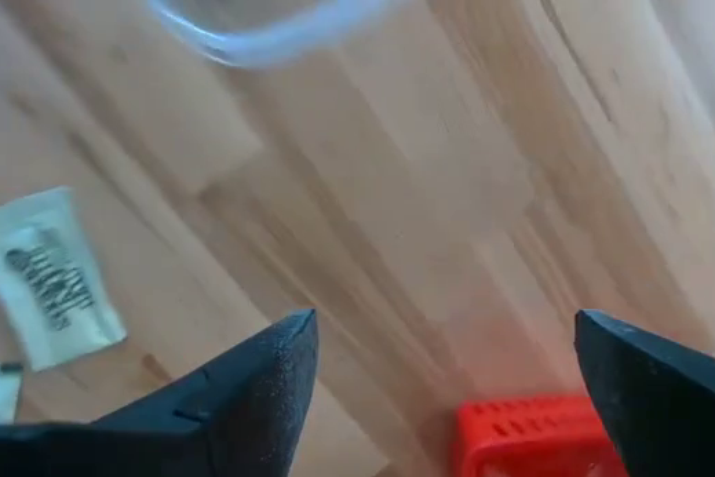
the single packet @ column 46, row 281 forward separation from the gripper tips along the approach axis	5.8 cm
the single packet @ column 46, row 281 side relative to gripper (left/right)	left
